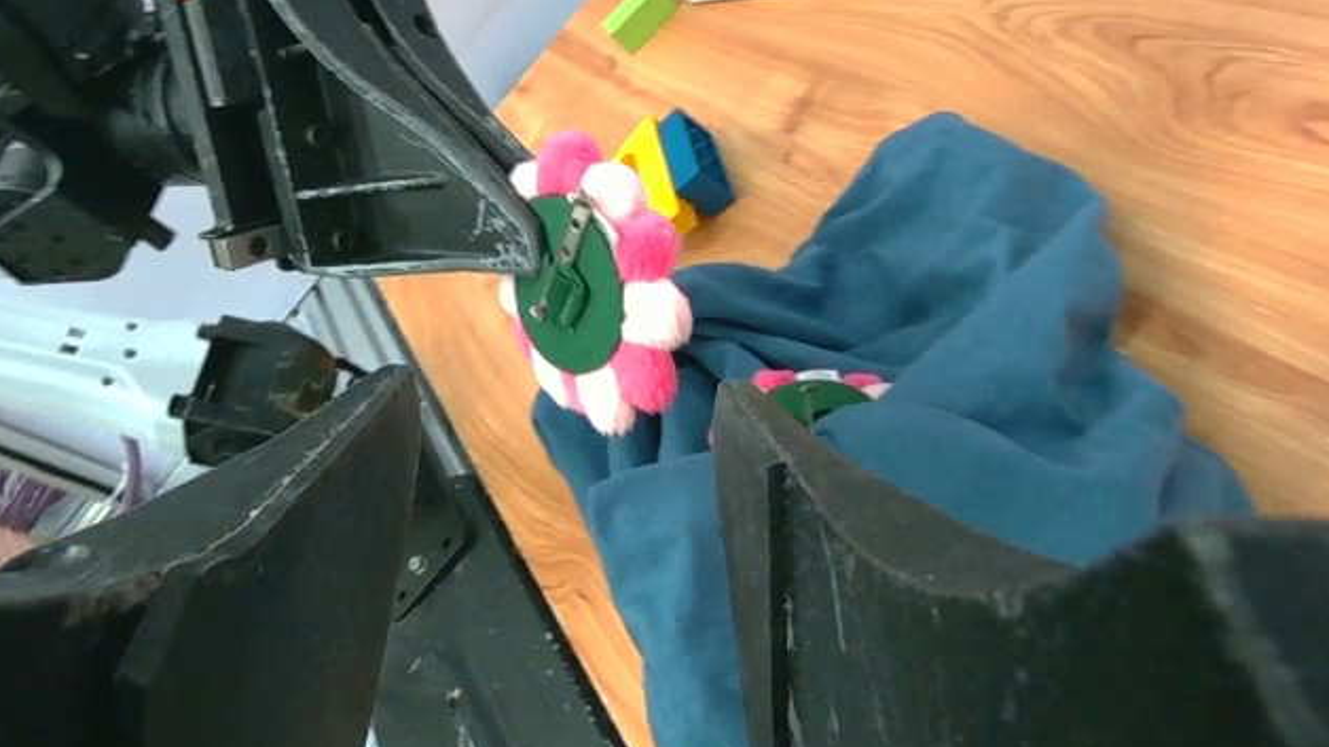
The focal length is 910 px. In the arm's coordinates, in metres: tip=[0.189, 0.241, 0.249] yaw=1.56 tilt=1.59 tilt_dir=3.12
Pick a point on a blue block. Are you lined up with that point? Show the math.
Blue block: at (690, 155)
Where the gripper would land if lowered vertically: (1053, 717)
Gap right in the picture ≈ -0.093 m
Gap up in the picture ≈ 0.303 m
Picture right, in the arm's axes = (cos(yaw), sin(yaw)) = (cos(1.56), sin(1.56)) = (0.011, 1.000)
Picture up, in the arm's axes = (-sin(yaw), cos(yaw)) = (-1.000, 0.011)
Move = gap right × picture right + gap up × picture up = -0.093 × (0.011, 1.000) + 0.303 × (-1.000, 0.011) = (-0.304, -0.090) m
Goal = tip + move = (0.189, 0.241) + (-0.304, -0.090) = (-0.115, 0.151) m
Distance to move = √((-0.304)² + (-0.090)²) = 0.317 m
Lined up (within 0.02 m)? 0.317 ≥ 0.02, so no
